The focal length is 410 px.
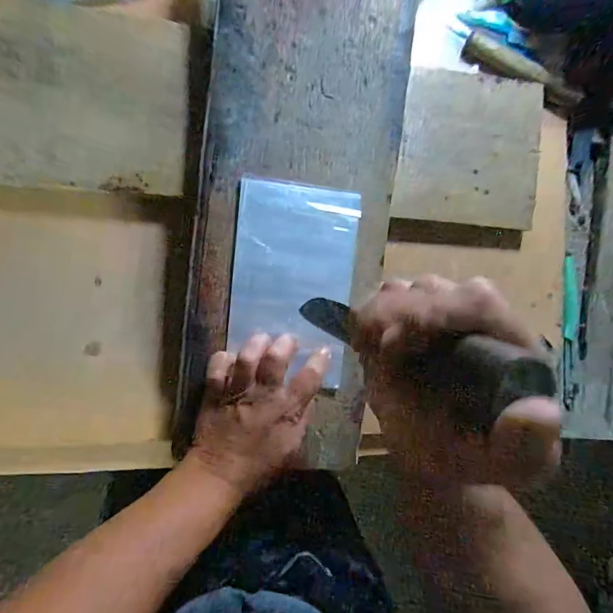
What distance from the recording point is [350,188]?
15.10 inches

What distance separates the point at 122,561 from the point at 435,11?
1.938 feet

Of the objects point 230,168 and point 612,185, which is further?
point 612,185

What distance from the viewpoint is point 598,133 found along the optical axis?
49.7 centimetres

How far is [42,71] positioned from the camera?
14.10 inches

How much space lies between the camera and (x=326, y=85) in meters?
0.371

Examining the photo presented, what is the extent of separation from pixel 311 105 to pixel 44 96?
0.232m

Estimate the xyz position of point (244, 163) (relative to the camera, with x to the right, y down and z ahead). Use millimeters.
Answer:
(-55, -127, 367)

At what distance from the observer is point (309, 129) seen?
0.374 metres

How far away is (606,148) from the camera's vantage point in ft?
1.629

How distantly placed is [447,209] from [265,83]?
0.219m

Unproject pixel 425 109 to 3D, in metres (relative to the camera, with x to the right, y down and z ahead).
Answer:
(0.125, -0.205, 0.430)

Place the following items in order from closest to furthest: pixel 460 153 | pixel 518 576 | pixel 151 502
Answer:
1. pixel 518 576
2. pixel 151 502
3. pixel 460 153

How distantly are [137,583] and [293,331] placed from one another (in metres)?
0.220

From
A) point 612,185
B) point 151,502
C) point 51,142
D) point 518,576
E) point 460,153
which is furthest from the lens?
point 612,185

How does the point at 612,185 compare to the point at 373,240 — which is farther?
the point at 612,185

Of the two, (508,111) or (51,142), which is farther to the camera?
(508,111)

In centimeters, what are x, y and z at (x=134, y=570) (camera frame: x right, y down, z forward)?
(-11.9, 18.3, 28.6)

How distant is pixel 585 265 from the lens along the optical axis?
1.710ft

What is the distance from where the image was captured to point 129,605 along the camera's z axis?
0.276 metres

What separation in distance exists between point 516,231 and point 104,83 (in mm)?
445

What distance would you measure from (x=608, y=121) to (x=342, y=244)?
1.239ft

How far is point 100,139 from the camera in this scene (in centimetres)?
37.1
